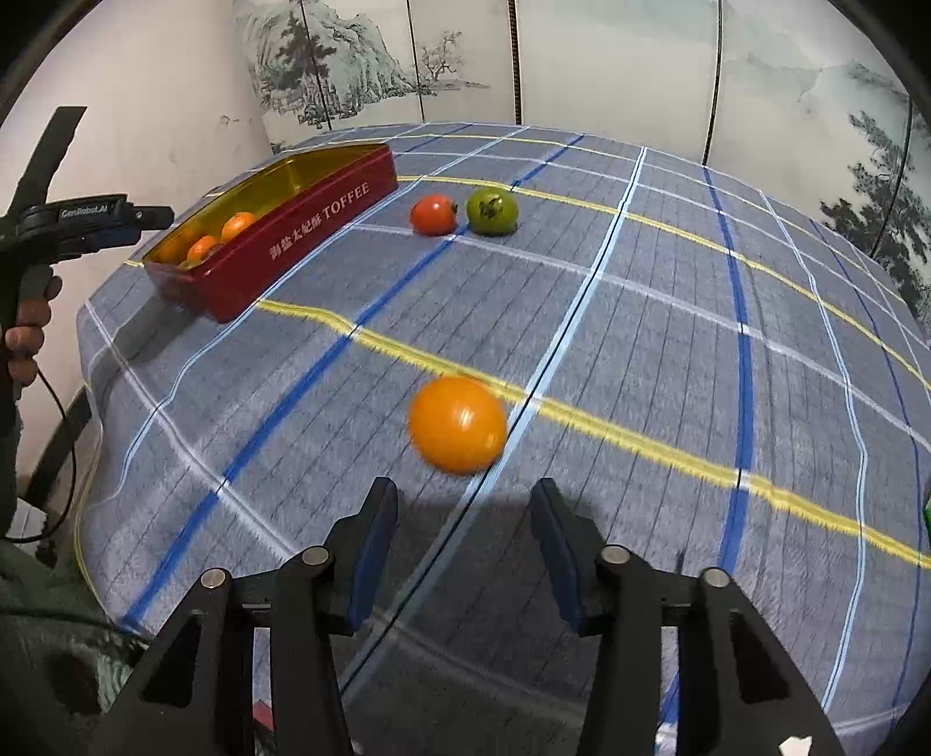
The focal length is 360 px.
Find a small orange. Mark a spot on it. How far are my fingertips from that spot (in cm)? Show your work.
Where the fingertips would meet: pixel (465, 493), depth ≈ 12.9 cm
Small orange: pixel (457, 423), depth ≈ 12.3 cm
Forward = object depth - fingertip depth = 12.3 - 12.9 = -0.6 cm
Right of the fingertips ≈ -0.3 cm
Down from the fingertips ≈ -2.7 cm
Total distance = √(forward² + right² + down²) = √((-0.6)² + (-0.3)² + (-2.7)²) = 2.8 cm
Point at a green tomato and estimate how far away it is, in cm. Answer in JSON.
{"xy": [493, 211], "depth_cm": 22.0}
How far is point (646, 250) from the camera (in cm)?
22.2
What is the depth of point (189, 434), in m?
0.16
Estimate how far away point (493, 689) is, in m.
0.09
